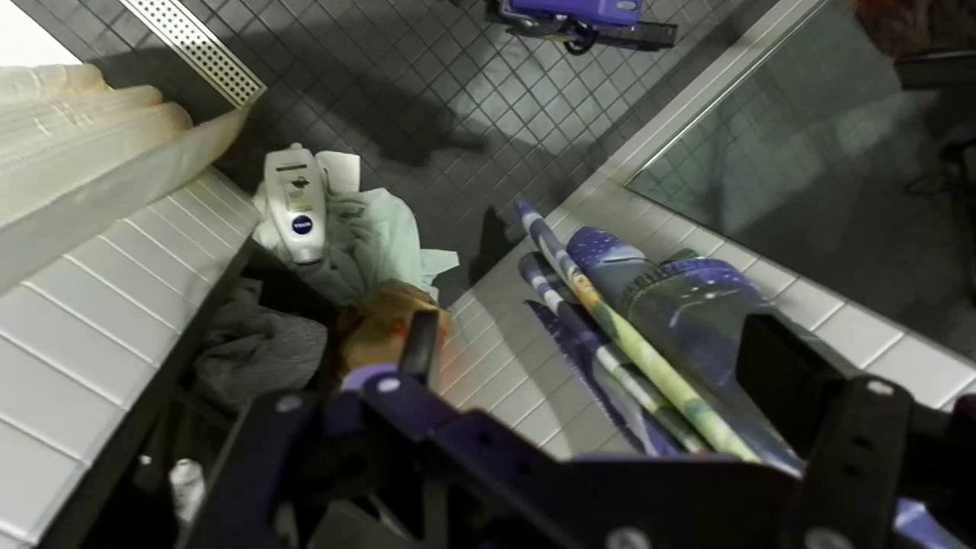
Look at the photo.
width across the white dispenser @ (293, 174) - 4.3 inches
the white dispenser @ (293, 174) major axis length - 9.1 inches
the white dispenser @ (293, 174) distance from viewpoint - 42.9 inches
